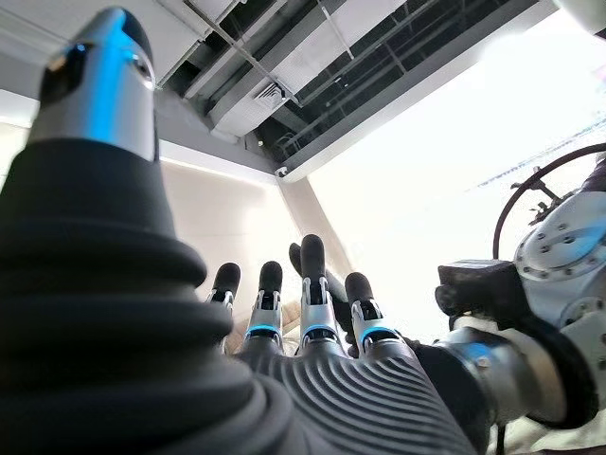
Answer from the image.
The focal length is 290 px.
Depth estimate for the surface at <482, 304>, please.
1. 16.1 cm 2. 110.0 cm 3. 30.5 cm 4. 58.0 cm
1
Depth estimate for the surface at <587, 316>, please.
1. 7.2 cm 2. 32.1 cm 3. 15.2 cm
3
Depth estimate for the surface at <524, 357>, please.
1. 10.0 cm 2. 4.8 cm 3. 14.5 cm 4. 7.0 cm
3
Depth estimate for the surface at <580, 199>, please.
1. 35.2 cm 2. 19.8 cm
2
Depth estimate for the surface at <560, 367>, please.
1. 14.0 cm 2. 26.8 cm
1
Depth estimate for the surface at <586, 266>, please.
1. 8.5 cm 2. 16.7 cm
2
